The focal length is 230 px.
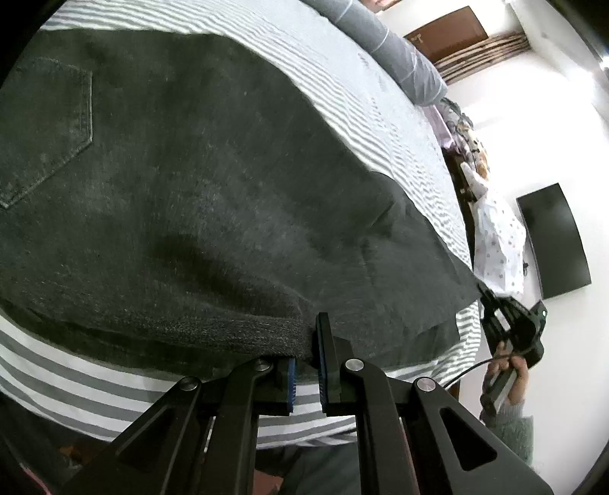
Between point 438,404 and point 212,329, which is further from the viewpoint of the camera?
point 212,329

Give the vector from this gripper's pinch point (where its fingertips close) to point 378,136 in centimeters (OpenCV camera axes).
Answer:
(11.9, -23.2, 20.4)

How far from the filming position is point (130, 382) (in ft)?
0.29

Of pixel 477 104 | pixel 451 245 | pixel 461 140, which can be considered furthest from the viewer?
pixel 477 104

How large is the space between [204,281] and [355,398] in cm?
8.2

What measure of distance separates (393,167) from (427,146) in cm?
48.4

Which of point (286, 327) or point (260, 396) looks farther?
point (286, 327)

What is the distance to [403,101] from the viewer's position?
2.212 ft

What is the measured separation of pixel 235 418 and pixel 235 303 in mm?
64

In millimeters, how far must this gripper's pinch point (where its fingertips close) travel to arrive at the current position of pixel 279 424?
100

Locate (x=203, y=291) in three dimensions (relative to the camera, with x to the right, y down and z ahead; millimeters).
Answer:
(-48, 16, 101)

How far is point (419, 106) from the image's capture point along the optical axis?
0.98 m

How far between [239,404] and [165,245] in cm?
7.9

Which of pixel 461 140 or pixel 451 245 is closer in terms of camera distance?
pixel 451 245

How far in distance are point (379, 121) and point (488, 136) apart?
2664 millimetres

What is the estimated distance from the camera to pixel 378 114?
37.9 centimetres

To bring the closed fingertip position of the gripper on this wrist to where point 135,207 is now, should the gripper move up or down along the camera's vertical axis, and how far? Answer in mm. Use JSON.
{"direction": "up", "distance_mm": 58}

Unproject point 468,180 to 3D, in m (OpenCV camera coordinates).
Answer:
(1.305, -0.615, 1.472)

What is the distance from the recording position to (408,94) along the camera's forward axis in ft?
2.68

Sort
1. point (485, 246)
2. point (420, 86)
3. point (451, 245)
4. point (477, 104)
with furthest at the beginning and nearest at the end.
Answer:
1. point (477, 104)
2. point (485, 246)
3. point (420, 86)
4. point (451, 245)

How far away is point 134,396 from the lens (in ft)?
0.29

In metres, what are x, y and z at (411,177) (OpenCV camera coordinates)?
(0.197, -0.149, 0.388)

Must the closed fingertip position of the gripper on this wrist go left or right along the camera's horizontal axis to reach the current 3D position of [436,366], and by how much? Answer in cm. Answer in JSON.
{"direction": "right", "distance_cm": 22.0}

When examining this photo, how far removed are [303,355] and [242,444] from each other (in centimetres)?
5.1

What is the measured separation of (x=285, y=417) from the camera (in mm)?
154

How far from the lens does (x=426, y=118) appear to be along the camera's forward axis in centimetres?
104.4

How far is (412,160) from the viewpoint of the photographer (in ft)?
1.44
